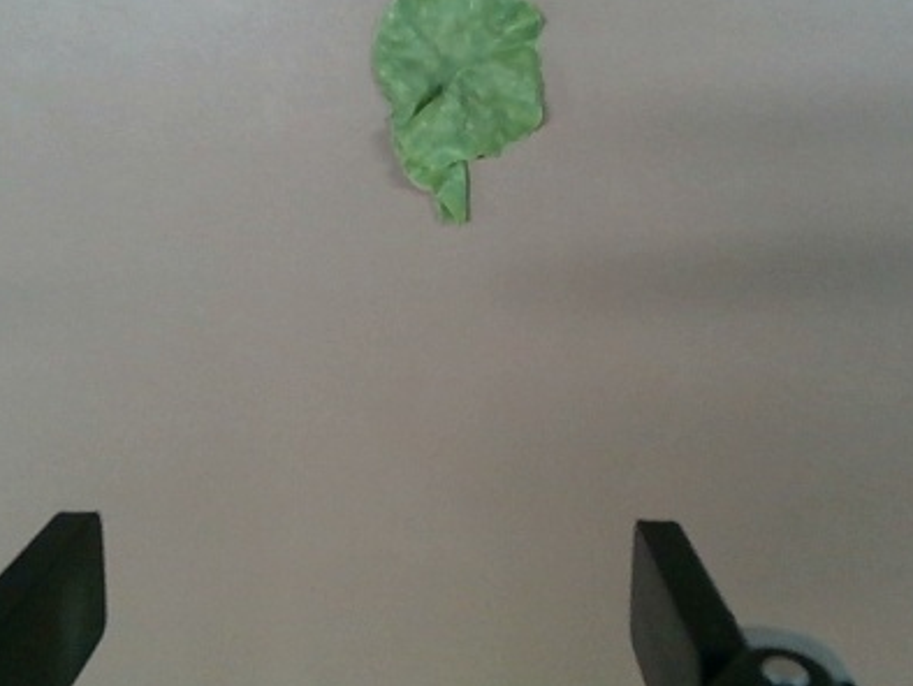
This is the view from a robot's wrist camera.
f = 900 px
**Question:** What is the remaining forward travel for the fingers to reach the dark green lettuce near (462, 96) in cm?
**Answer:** approx. 37.5 cm

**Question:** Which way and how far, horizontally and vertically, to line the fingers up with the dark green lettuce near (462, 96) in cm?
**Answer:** 3.0 cm to the right, then 10.6 cm up

